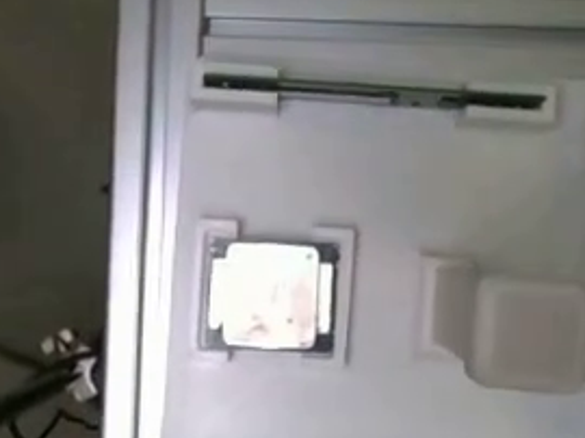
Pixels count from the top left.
The square silver processor chip is approximately 0.050 m in width.
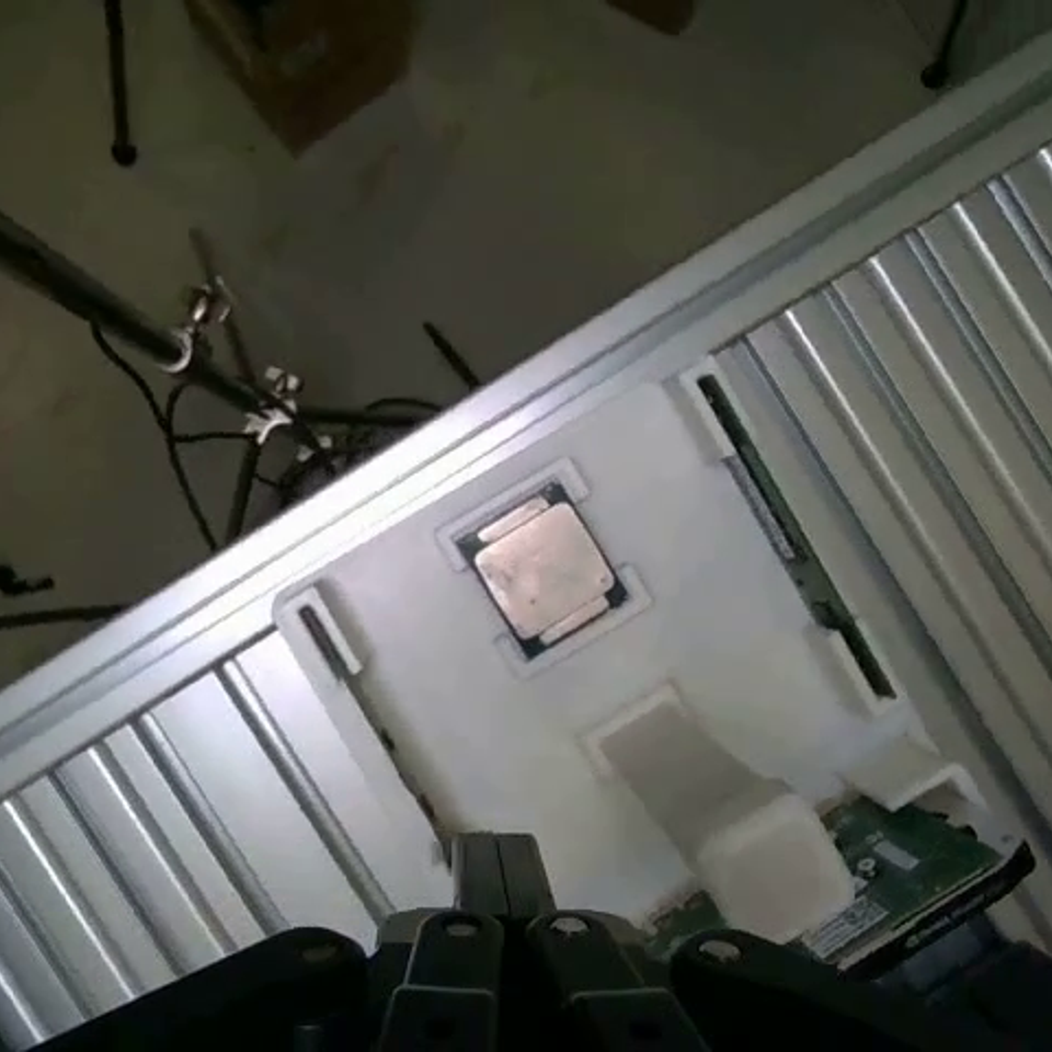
The square processor chip is approximately 0.043 m in width.
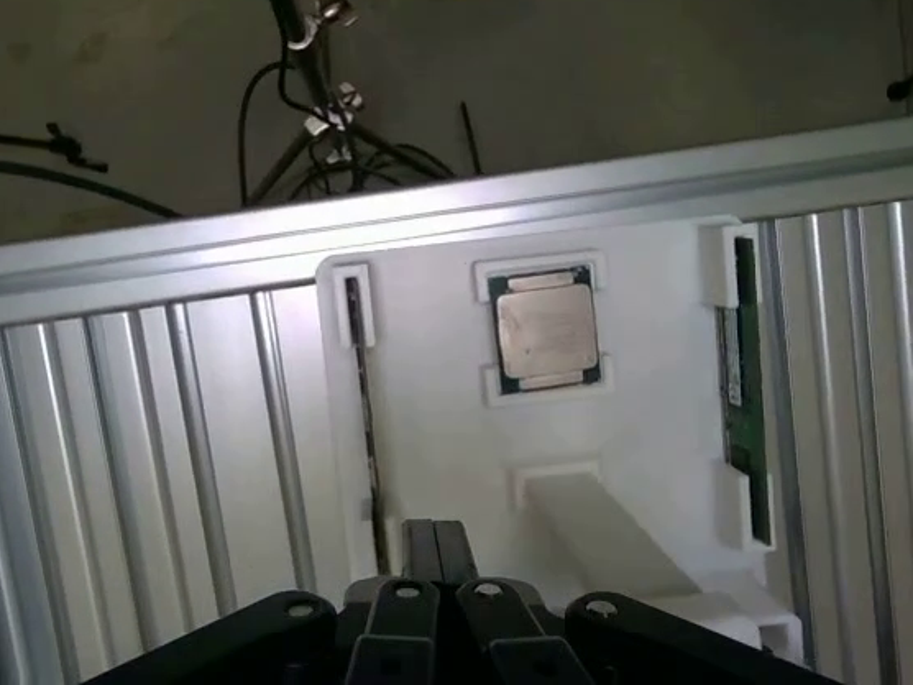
The processor chip is approximately 0.043 m in width.
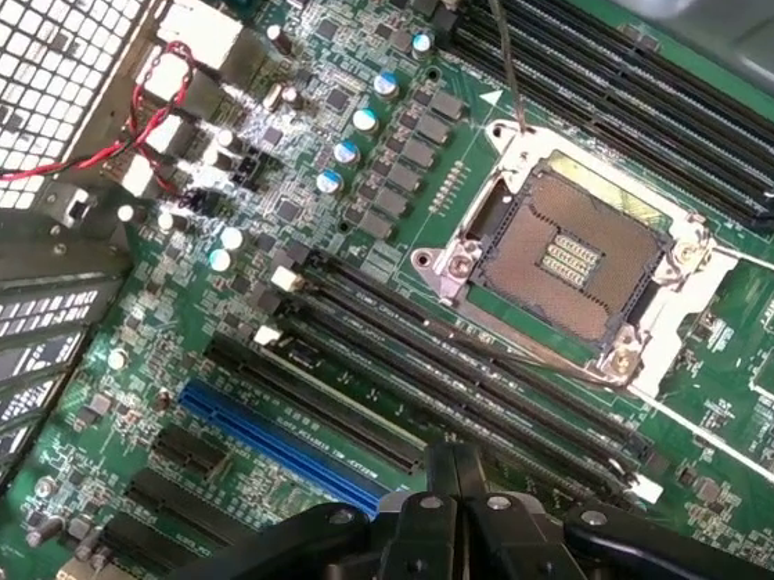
The square metal processor socket is approximately 0.059 m in width.
